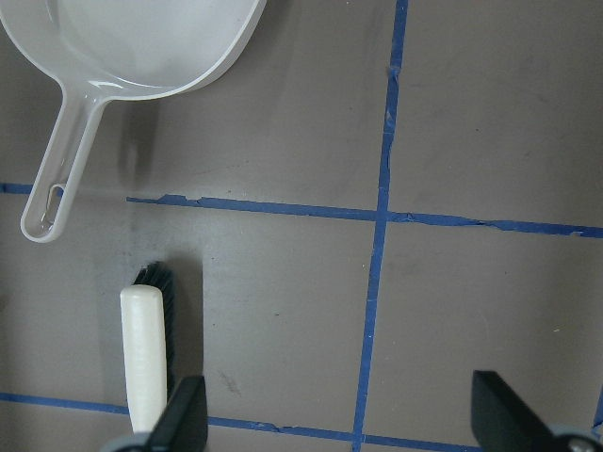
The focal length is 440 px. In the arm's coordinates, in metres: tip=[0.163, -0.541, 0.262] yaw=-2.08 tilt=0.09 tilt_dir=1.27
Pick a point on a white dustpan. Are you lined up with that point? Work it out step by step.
White dustpan: pixel (107, 51)
Spot straight below the gripper: (341, 249)
Gap right in the picture ≈ -0.213 m
Gap up in the picture ≈ 0.191 m
Picture right, in the arm's axes = (cos(yaw), sin(yaw)) = (cos(-2.08), sin(-2.08)) = (-0.487, -0.873)
Picture up, in the arm's axes = (-sin(yaw), cos(yaw)) = (0.873, -0.487)
Move = gap right · picture right + gap up · picture up = -0.213 · (-0.487, -0.873) + 0.191 · (0.873, -0.487) = (0.270, 0.093) m
Target = tip + move = (0.163, -0.541) + (0.270, 0.093) = (0.433, -0.448) m
Length of the move = √(0.270² + 0.093²) = 0.286 m
Lined up (within 0.02 m)? 0.286 ≥ 0.02, so no
